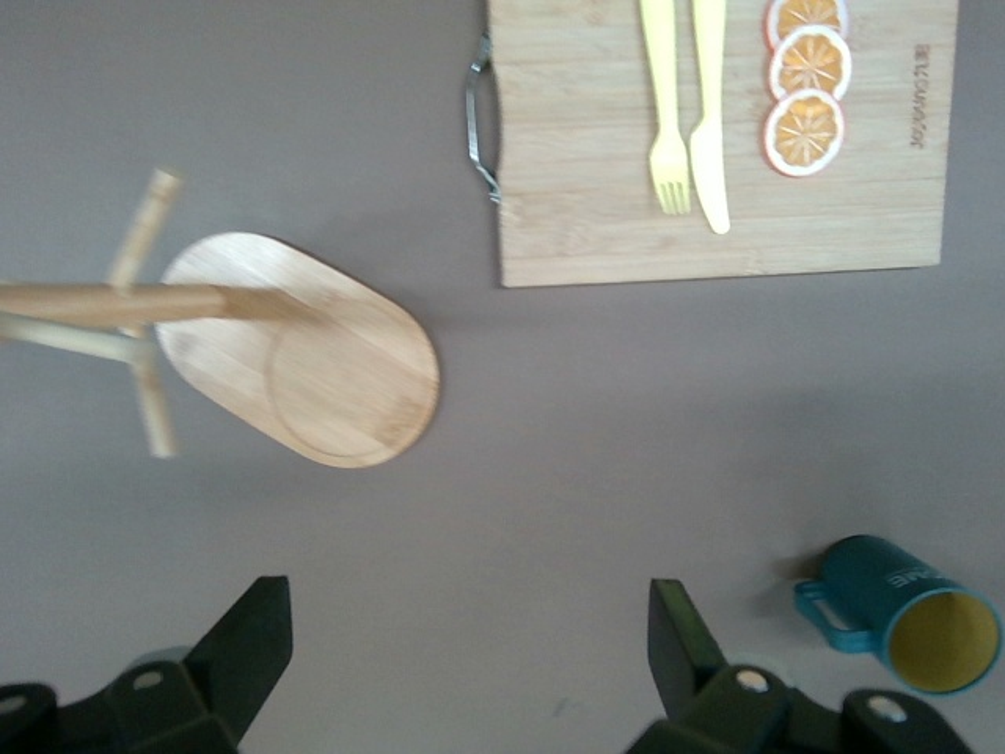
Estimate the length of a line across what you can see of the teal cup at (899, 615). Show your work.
Physical span ≈ 7.7 cm
Opposite edges: (877, 655), (930, 565)
Apparent span = √((930 − 877)² + (655 − 565)²) = 104 px
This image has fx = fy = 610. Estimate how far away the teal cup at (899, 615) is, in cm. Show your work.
Distance = focal length × physical span / apparent span = 610 × 7.7 / 104 = 45.2 cm
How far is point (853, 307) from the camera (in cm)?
47.2
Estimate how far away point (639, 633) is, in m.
0.509
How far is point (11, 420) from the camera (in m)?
0.469
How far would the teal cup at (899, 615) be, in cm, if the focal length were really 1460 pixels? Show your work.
Distance = focal length × physical span / apparent span = 1460 × 7.7 / 104 = 108.1 cm
